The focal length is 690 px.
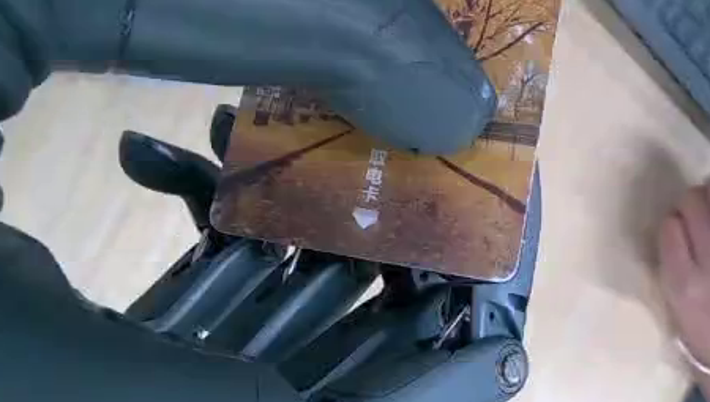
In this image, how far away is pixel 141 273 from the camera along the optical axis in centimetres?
27.6

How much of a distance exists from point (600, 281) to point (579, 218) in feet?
0.175

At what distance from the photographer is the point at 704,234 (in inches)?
14.14

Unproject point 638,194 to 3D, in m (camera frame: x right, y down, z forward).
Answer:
(0.176, -0.004, 0.402)

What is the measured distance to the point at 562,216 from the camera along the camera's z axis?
1.235 ft

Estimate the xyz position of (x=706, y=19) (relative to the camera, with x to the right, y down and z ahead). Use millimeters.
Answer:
(199, -104, 362)

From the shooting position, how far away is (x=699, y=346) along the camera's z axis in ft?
1.418

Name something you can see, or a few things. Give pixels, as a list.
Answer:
- glossy autumn-printed card (448, 204)

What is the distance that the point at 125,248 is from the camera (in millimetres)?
271

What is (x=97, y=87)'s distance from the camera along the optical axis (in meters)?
0.247

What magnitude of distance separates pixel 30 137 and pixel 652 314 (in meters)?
0.384

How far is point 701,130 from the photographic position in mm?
411

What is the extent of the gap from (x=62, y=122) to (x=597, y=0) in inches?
9.96

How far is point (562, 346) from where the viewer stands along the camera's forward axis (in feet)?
1.343
